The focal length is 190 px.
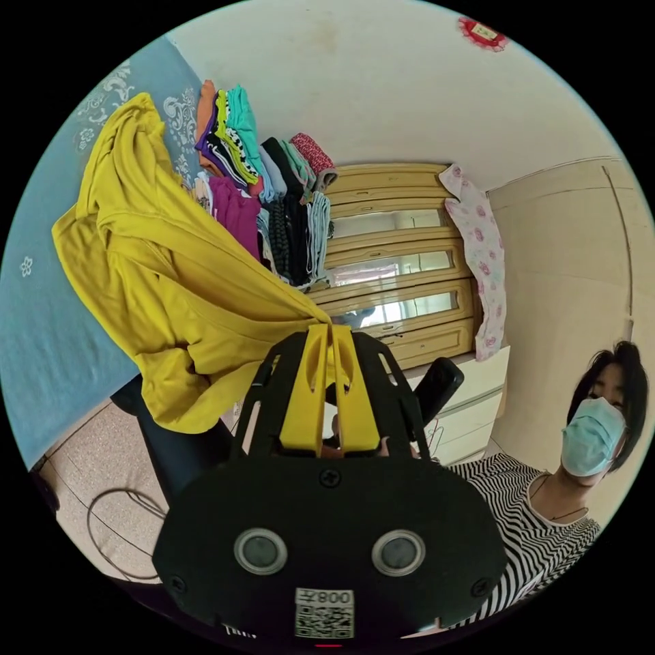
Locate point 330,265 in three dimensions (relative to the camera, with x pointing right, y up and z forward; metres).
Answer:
(-0.003, 0.585, 1.617)

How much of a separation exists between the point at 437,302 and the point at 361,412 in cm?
210.6

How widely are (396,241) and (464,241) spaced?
0.73m

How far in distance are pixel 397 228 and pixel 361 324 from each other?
1.00 m

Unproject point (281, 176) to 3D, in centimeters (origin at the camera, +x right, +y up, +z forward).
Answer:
(-29.5, 93.3, 89.9)

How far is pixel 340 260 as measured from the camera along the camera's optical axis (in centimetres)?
163.6

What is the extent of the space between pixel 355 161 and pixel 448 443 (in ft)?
12.59

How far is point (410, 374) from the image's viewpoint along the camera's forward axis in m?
1.89

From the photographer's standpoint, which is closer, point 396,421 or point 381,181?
point 396,421

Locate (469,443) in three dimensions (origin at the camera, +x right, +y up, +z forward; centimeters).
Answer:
(233.0, -185.3, 242.5)

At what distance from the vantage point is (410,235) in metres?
1.64

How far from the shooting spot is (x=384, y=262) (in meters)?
1.69

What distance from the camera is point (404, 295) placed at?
1.78 meters

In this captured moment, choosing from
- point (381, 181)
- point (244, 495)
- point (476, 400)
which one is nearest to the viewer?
point (244, 495)

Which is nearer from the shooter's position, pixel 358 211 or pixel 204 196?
pixel 204 196

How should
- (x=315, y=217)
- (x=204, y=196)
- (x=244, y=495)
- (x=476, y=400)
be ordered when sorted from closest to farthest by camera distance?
1. (x=244, y=495)
2. (x=204, y=196)
3. (x=315, y=217)
4. (x=476, y=400)

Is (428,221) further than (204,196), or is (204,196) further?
(428,221)

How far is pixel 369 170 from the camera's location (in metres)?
1.42

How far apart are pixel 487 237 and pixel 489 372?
1.72 m

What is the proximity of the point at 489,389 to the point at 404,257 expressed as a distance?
7.311 ft

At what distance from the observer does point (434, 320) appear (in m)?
1.84

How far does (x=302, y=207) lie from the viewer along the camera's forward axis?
92.8cm

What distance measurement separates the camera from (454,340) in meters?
1.91
